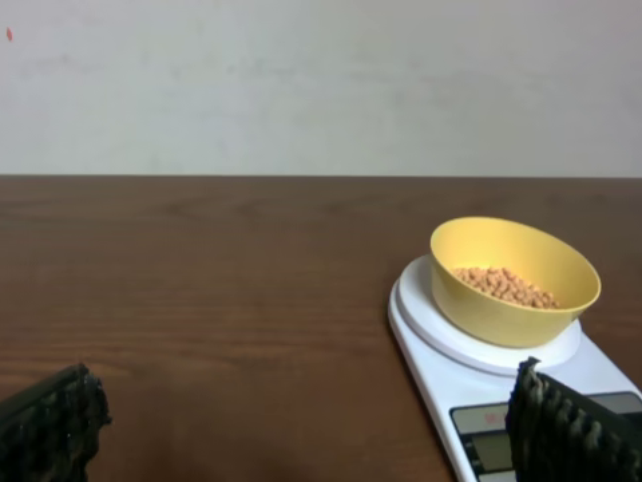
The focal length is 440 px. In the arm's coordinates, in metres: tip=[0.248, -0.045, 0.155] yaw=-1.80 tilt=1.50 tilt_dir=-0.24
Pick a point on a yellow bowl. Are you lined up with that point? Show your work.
Yellow bowl: at (475, 241)
Going straight down, the gripper lands: below the image
Offset right in the image ≈ 0.146 m
Offset up in the image ≈ 0.250 m
Image right, in the arm's axes = (cos(yaw), sin(yaw)) = (cos(-1.80), sin(-1.80)) = (-0.227, -0.974)
Image up, in the arm's axes = (-sin(yaw), cos(yaw)) = (0.974, -0.227)
Move = offset right × image right + offset up × image up = 0.146 × (-0.227, -0.974) + 0.250 × (0.974, -0.227) = (0.210, -0.199) m
Goal = tip + move = (0.248, -0.045) + (0.210, -0.199) = (0.458, -0.244) m
Length of the move = √(0.210² + (-0.199)²) = 0.289 m
Lined up (within 0.02 m)? 0.289 ≥ 0.02, so no
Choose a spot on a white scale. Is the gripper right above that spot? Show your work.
White scale: at (463, 368)
Going straight down, the gripper lands: below the image
Offset right in the image ≈ 0.117 m
Offset up in the image ≈ 0.147 m
Image right, in the arm's axes = (cos(yaw), sin(yaw)) = (cos(-1.80), sin(-1.80)) = (-0.227, -0.974)
Image up, in the arm's axes = (-sin(yaw), cos(yaw)) = (0.974, -0.227)
Move = offset right × image right + offset up × image up = 0.117 × (-0.227, -0.974) + 0.147 × (0.974, -0.227) = (0.117, -0.147) m
Goal = tip + move = (0.248, -0.045) + (0.117, -0.147) = (0.365, -0.192) m
Length of the move = √(0.117² + (-0.147)²) = 0.188 m
Lined up (within 0.02 m)? 0.188 ≥ 0.02, so no
